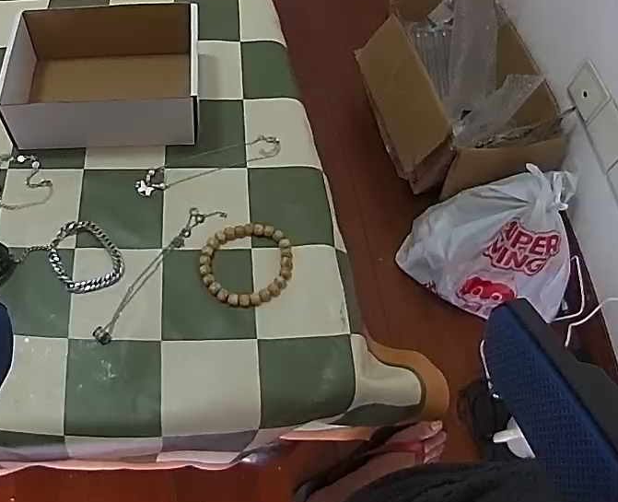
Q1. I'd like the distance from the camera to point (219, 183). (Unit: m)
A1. 0.498

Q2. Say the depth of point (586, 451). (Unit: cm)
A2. 7.7

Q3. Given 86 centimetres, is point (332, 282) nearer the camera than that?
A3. Yes

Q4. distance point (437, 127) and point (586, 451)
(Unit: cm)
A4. 85.5

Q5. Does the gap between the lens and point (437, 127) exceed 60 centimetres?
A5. Yes

